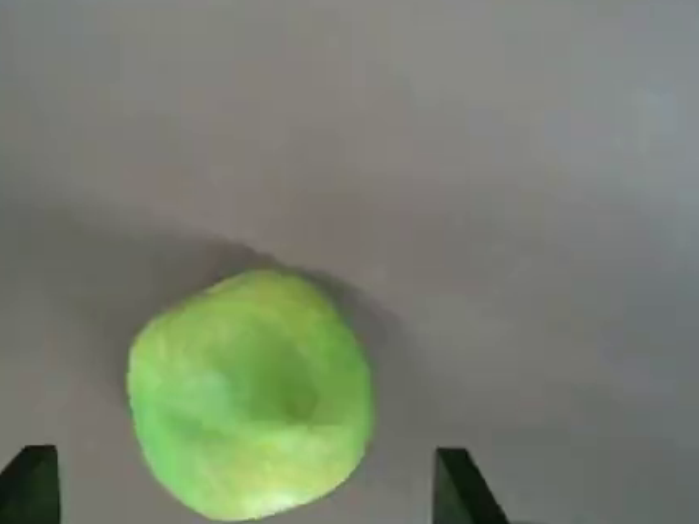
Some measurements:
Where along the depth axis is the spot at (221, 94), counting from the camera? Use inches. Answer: I'd estimate 8.7 in.
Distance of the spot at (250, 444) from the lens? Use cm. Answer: Roughly 18.5 cm.
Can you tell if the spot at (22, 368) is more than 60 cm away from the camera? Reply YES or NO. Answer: NO
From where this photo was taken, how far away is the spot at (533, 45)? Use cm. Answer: I'd estimate 22.3 cm.
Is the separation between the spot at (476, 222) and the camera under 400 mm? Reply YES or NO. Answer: YES
